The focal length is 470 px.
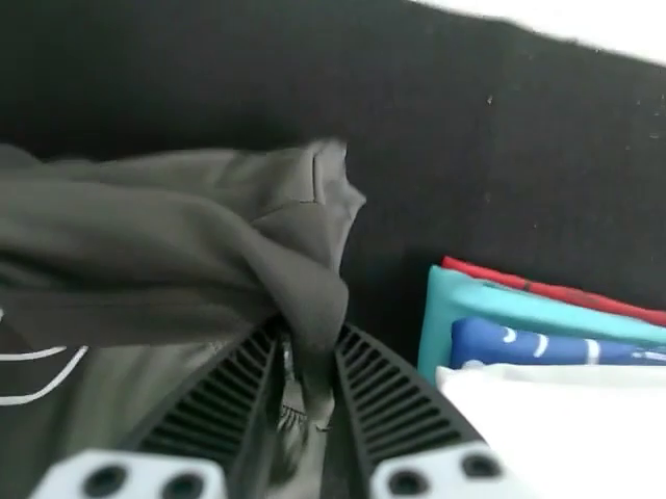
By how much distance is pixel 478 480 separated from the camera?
0.247ft

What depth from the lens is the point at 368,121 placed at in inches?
10.37

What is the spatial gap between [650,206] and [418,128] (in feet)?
0.456

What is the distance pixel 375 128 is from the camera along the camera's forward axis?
26.3 cm

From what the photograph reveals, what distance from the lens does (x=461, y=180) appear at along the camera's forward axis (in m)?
0.262

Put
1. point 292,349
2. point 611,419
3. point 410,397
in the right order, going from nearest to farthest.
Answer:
point 410,397 → point 292,349 → point 611,419

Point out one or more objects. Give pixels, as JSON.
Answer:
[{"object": "olive shirt", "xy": [303, 251]}]

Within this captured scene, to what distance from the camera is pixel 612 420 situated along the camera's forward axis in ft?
0.542

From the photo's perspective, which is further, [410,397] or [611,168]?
[611,168]

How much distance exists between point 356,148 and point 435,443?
0.196 m

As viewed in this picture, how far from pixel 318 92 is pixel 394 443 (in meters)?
0.216

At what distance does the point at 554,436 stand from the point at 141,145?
230mm

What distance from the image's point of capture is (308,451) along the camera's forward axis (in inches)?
8.53

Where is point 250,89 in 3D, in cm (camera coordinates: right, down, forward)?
(-4.3, -8.4, 26.1)

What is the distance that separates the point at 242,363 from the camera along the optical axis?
109 mm

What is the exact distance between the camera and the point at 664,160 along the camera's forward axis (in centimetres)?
27.4

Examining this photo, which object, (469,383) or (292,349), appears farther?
(469,383)

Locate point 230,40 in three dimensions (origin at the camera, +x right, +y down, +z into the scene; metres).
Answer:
(-0.054, -0.113, 0.265)
